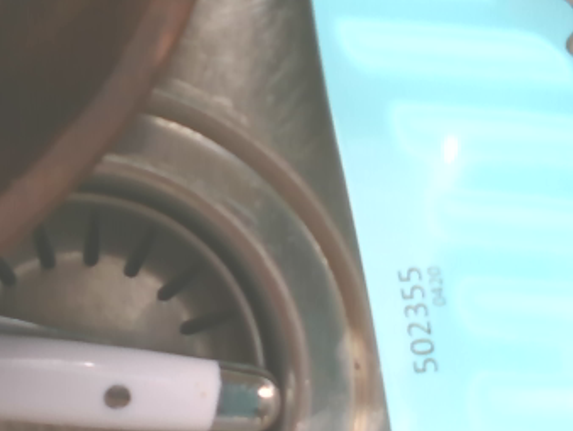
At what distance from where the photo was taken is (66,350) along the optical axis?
0.183m

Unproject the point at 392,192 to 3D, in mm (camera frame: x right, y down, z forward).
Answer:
(20, -4, 197)

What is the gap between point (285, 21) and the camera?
199mm

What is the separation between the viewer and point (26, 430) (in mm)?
208

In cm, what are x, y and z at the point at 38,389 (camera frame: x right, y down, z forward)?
(-4.4, 3.1, 18.0)

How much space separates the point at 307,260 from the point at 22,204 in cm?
7.5

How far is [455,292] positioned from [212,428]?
53 millimetres

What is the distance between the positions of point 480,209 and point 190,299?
0.059 m

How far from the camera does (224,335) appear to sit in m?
0.203

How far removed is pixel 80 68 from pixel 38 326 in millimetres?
60

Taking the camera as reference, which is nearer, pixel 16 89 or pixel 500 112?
pixel 16 89

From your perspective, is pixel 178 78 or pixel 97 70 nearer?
pixel 97 70

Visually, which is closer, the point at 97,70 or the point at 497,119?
the point at 97,70

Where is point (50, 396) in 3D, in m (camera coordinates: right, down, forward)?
(-0.042, 0.032, 0.181)

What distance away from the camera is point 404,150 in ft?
0.649

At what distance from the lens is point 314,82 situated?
20.1 cm

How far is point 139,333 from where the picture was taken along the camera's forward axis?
8.16 inches

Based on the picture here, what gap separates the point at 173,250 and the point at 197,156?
0.068 feet

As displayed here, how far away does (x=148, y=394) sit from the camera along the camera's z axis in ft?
0.609

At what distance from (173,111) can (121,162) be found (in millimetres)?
14

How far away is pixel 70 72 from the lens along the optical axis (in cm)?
15.2
